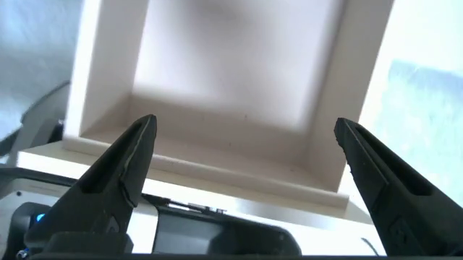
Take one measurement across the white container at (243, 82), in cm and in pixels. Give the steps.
Physical size: about 34.6 cm
Opposite edges: (76, 54), (361, 103)
Size in pixels = sqrt((361 - 76)^2 + (103 - 54)^2) = 289 px
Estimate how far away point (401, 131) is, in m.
0.796
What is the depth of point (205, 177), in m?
0.294
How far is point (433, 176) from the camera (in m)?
0.837
